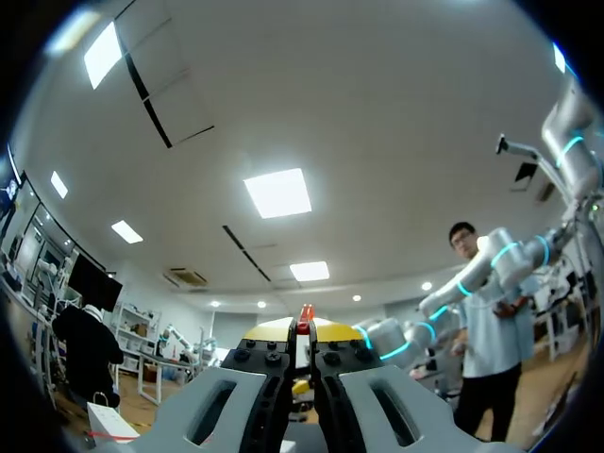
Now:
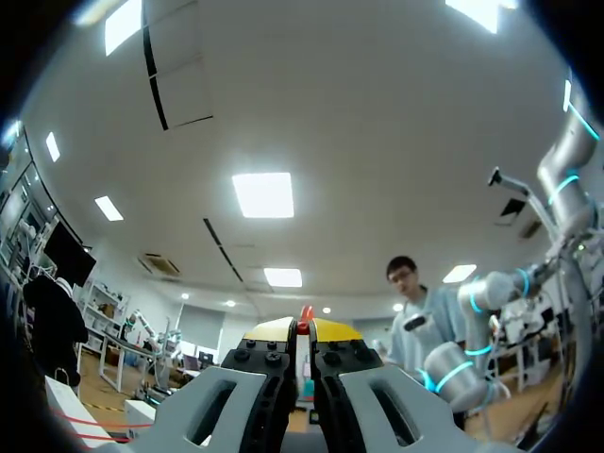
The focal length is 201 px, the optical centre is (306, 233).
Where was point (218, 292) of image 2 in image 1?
[247, 295]
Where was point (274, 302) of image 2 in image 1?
[303, 297]
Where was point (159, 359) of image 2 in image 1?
[196, 369]
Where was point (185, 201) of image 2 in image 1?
[201, 212]
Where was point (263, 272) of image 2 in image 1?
[289, 269]
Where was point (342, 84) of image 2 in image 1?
[334, 73]
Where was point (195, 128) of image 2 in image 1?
[198, 141]
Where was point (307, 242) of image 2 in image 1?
[328, 233]
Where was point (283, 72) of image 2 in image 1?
[273, 71]
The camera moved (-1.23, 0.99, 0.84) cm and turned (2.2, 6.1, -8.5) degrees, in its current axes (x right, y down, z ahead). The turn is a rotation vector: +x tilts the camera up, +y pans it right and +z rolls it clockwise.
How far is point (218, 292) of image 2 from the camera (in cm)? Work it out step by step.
In image 1: (247, 295)
Lens distortion: too large to triangulate
Depth: about 398.9 cm
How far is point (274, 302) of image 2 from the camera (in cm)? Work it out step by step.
In image 1: (303, 297)
Lens distortion: small
With the camera's turn undone = (303, 297) rotated by (-2.2, -6.1, 8.5) degrees = (271, 303)
Parallax in x = 271 - 274 = -3 px, too small to triangulate
Depth: about 423.4 cm
